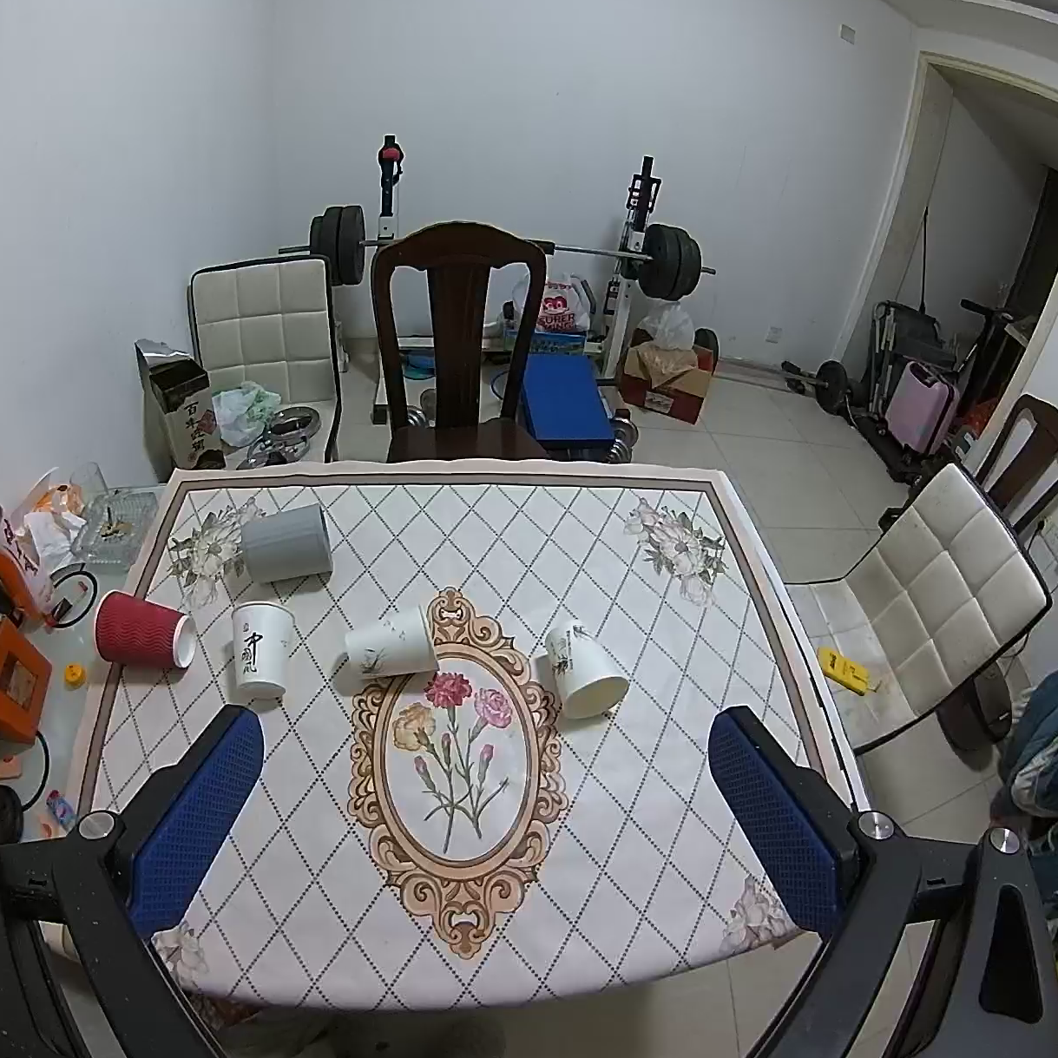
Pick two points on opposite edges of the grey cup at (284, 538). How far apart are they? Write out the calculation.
True size ≈ 7.9 cm
Edge pixels: (280, 512), (290, 577)
Size in the image = sqrt((290 - 280)^2 + (577 - 512)^2) = 66 px
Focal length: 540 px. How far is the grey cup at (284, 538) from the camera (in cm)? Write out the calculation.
Depth = focal length * true size / size in the image = 540 * 7.9 / 66 = 64.6 cm
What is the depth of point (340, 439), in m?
2.01
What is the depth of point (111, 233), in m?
0.78
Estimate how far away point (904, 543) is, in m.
0.93
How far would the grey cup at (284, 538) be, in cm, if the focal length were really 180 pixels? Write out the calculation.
Depth = focal length * true size / size in the image = 180 * 7.9 / 66 = 21.5 cm
